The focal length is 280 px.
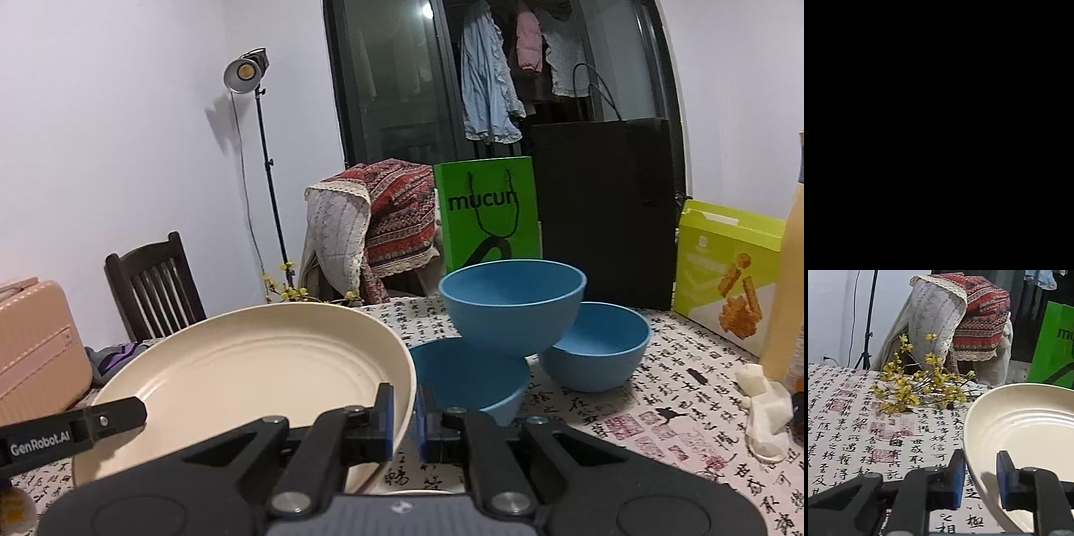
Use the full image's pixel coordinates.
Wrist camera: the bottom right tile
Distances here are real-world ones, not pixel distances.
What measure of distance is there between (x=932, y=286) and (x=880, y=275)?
0.736m

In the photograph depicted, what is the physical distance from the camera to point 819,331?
1.502m

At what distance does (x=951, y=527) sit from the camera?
0.318 m

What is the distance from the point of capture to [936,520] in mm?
325

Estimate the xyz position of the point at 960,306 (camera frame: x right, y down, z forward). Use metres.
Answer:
(0.073, -0.395, 1.101)

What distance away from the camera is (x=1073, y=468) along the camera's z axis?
190mm

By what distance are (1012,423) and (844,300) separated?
6.251 feet

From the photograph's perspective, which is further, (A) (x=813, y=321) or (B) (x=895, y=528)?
(A) (x=813, y=321)

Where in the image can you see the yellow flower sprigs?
(918, 385)

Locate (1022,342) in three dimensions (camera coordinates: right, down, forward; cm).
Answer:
(89.8, -67.4, 297.0)

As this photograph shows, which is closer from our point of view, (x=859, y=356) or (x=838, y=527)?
(x=838, y=527)

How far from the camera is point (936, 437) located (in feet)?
1.669

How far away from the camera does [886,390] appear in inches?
24.52

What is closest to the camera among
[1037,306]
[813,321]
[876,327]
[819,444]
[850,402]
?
[819,444]

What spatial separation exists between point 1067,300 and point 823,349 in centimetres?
263.6

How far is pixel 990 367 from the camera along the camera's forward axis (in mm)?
1364

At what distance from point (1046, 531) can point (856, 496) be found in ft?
0.189

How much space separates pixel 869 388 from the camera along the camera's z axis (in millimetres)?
663
